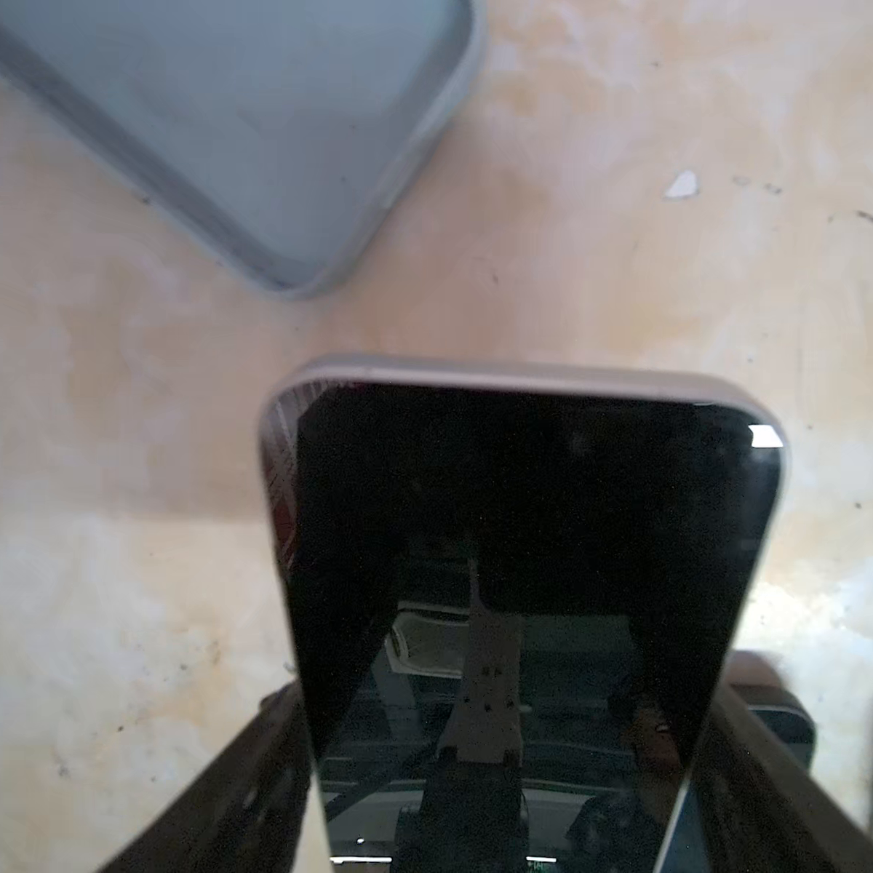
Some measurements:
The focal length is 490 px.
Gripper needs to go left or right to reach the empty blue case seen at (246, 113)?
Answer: Easy: left.
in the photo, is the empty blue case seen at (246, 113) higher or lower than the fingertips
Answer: The empty blue case seen at (246, 113) is higher in the photo.
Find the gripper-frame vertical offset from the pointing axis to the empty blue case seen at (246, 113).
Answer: It's 3.8 in up.
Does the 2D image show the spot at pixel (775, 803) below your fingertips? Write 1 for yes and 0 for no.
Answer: 1.
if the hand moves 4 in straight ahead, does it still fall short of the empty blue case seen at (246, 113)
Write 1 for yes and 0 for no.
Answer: 0
